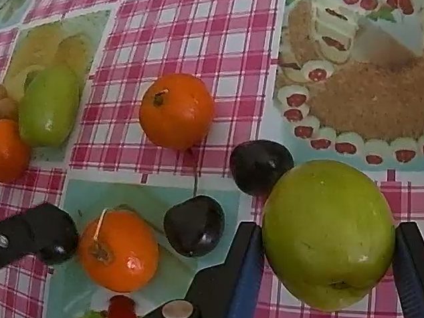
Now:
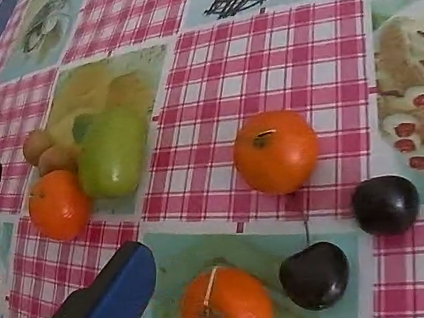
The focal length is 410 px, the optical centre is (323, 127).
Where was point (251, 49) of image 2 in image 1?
[178, 18]
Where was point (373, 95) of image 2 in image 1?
[273, 66]
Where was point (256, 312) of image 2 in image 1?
[139, 252]
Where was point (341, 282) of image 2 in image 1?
[213, 234]
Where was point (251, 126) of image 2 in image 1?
[156, 86]
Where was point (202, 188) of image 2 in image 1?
[119, 141]
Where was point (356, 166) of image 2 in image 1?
[247, 129]
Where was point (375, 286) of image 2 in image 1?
hidden
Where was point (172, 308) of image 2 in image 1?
hidden
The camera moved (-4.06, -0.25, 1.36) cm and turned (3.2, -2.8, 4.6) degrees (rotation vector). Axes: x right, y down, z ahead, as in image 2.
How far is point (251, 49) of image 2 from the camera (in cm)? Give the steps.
In image 1: (178, 18)
Lens distortion: too large to triangulate
Depth by eye: about 22.5 cm
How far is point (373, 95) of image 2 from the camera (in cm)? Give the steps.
In image 1: (273, 66)
Lens distortion: small
With the camera's turn undone = (273, 66) rotated by (-3.2, 2.8, -4.6) degrees = (290, 93)
Parallax in x = 290 - 373 = -83 px
Pixels from centre = 290 - 323 = -33 px
Depth = (focal length * move right - pixels from centre * move ahead) / parallax = (410 * (-4.06) - (-33) * 1.36) / (-83) = (-1664.6 - (-44.88)) / (-83) = -1619.72 / (-83) = 19.5 cm
